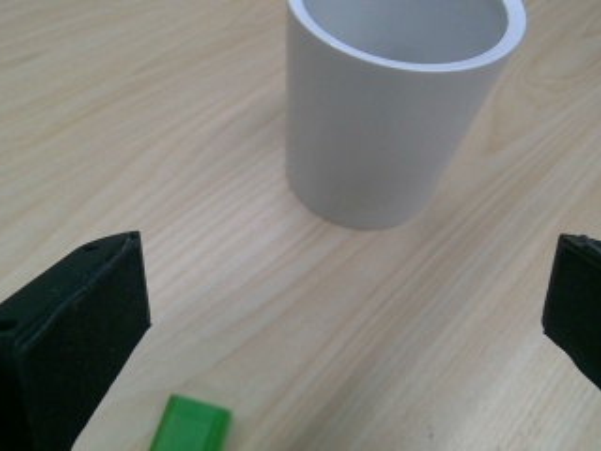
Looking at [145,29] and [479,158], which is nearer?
[479,158]

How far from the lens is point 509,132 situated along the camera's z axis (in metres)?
0.25

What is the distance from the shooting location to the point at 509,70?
0.28m

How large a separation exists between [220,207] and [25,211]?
0.315ft

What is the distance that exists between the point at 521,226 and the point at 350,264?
0.09m

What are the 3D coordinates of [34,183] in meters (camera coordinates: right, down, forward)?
(-0.138, -0.022, 0.213)

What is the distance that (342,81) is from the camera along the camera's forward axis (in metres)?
0.14

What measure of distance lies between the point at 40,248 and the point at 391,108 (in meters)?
0.17

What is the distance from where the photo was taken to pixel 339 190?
0.611 ft

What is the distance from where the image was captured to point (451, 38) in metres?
0.18

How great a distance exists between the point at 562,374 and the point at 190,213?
184 mm

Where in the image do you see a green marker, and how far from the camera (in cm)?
(190, 427), 14.4 cm

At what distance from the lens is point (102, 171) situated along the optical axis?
0.714ft

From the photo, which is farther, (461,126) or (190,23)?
(190,23)

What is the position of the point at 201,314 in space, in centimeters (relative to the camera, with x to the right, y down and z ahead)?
(-4.3, 3.9, 17.8)

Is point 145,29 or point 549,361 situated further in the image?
point 145,29

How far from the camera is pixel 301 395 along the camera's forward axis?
0.532ft

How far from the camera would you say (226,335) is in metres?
0.17
